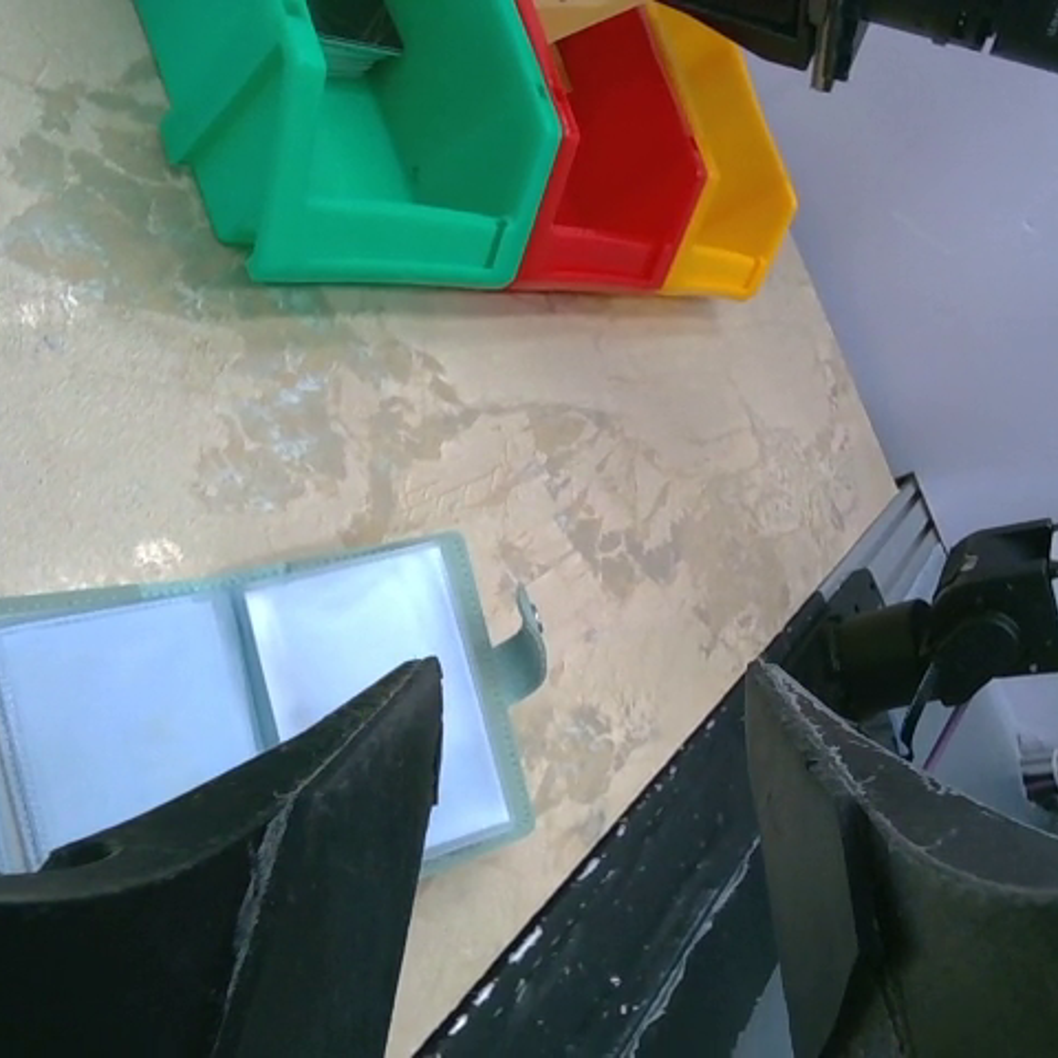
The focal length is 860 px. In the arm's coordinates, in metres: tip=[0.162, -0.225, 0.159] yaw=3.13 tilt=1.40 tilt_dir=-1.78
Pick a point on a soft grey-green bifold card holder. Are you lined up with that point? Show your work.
Soft grey-green bifold card holder: at (78, 710)
Going straight down, the gripper lands at: (195, 788)
Offset right in the image ≈ -0.037 m
Offset up in the image ≈ 0.012 m
Image right, in the arm's axes = (cos(yaw), sin(yaw)) = (cos(3.13), sin(3.13)) = (-1.000, 0.012)
Image up, in the arm's axes = (-sin(yaw), cos(yaw)) = (-0.012, -1.000)
Move = offset right × image right + offset up × image up = -0.037 × (-1.000, 0.012) + 0.012 × (-0.012, -1.000) = (0.037, -0.012) m
Target = tip + move = (0.162, -0.225) + (0.037, -0.012) = (0.199, -0.237) m
Length of the move = √(0.037² + (-0.012)²) = 0.039 m
Lined up (within 0.02 m)? 0.039 ≥ 0.02, so no
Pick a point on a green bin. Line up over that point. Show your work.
Green bin: at (395, 175)
Going straight down, the gripper lands at: (195, 788)
Offset right in the image ≈ 0.024 m
Offset up in the image ≈ 0.259 m
Image right, in the arm's axes = (cos(yaw), sin(yaw)) = (cos(3.13), sin(3.13)) = (-1.000, 0.012)
Image up, in the arm's axes = (-sin(yaw), cos(yaw)) = (-0.012, -1.000)
Move = offset right × image right + offset up × image up = 0.024 × (-1.000, 0.012) + 0.259 × (-0.012, -1.000) = (-0.027, -0.259) m
Target = tip + move = (0.162, -0.225) + (-0.027, -0.259) = (0.135, -0.484) m
Length of the move = √((-0.027)² + (-0.259)²) = 0.260 m
Lined up already (within 0.02 m)? 0.260 ≥ 0.02, so no
